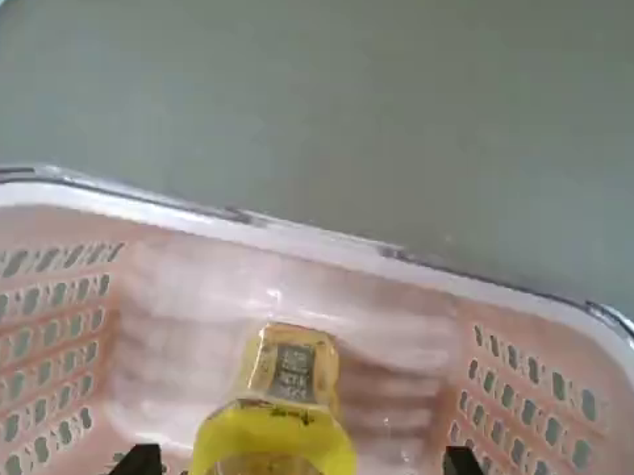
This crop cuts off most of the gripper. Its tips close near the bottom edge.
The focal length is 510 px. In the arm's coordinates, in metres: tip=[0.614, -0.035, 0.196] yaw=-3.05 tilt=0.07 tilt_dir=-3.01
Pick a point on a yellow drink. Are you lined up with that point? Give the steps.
Yellow drink: at (266, 473)
Spot straight below the gripper: (305, 414)
Error right in the picture ≈ -0.013 m
Error up in the picture ≈ -0.009 m
Picture right, in the arm's axes = (cos(yaw), sin(yaw)) = (cos(-3.05), sin(-3.05)) = (-0.996, -0.091)
Picture up, in the arm's axes = (-sin(yaw), cos(yaw)) = (0.091, -0.996)
Move = error right × picture right + error up × picture up = -0.013 × (-0.996, -0.091) + (-0.009) × (0.091, -0.996) = (0.012, 0.010) m
Goal = tip + move = (0.614, -0.035) + (0.012, 0.010) = (0.626, -0.025) m
Distance to move = √(0.012² + 0.010²) = 0.016 m
Lined up (within 0.02 m)? 0.016 < 0.02, so yes
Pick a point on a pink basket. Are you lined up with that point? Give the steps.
Pink basket: at (539, 401)
Spot straight below the gripper: (305, 414)
Error right in the picture ≈ 0.115 m
Error up in the picture ≈ -0.018 m, after correcting for the viewing angle (in raw pixels, the point is above the landing spot)
Picture right, in the arm's axes = (cos(yaw), sin(yaw)) = (cos(-3.05), sin(-3.05)) = (-0.996, -0.091)
Picture up, in the arm's axes = (-sin(yaw), cos(yaw)) = (0.091, -0.996)
Move = error right × picture right + error up × picture up = 0.115 × (-0.996, -0.091) + (-0.018) × (0.091, -0.996) = (-0.116, 0.007) m
Goal = tip + move = (0.614, -0.035) + (-0.116, 0.007) = (0.498, -0.028) m
Distance to move = √((-0.116)² + 0.007²) = 0.116 m
Lined up (within 0.02 m)? 0.116 ≥ 0.02, so no
